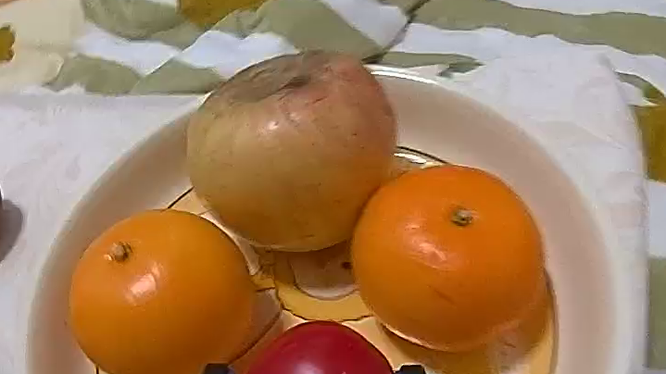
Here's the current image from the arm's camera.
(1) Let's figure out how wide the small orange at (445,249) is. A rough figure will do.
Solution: 0.05 m
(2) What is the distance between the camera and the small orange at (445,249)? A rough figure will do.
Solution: 0.15 m
